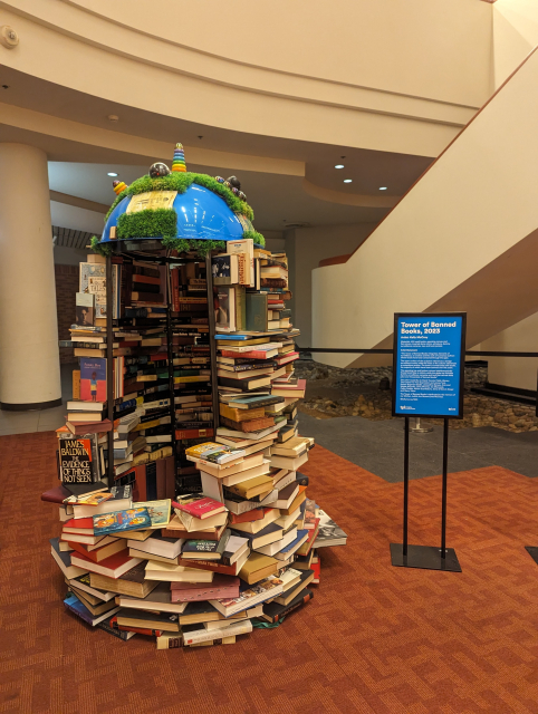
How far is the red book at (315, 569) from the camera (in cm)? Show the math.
Opposite edges: (315, 555), (315, 584)
Physical size ≈ 15.0 cm
Size in pixels = 584 − 555 = 29 px
Focal length ≈ 460 px
Distance = focal length × physical size ÷ size in pixels = 460 × 15.0 ÷ 29 = 237.9 cm
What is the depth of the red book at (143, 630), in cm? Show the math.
Opposite edges: (117, 628), (162, 633)
Physical size ≈ 19.5 cm
Size in pixels = √((162 − 117)² + (633 − 628)²) = 45 px
Distance = focal length × physical size ÷ size in pixels = 460 × 19.5 ÷ 45 = 199.3 cm
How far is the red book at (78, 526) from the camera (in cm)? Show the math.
Opposite edges: (62, 527), (93, 526)
Physical size ≈ 13.6 cm
Size in pixels = √((93 − 62)² + (527 − 526)²) = 31 px
Distance = focal length × physical size ÷ size in pixels = 460 × 13.6 ÷ 31 = 201.8 cm
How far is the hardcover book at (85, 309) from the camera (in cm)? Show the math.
Opposite edges: (85, 293), (85, 325)
Physical size ≈ 16.5 cm
Size in pixels = 325 − 293 = 32 px
Distance = focal length × physical size ÷ size in pixels = 460 × 16.5 ÷ 32 = 237.2 cm
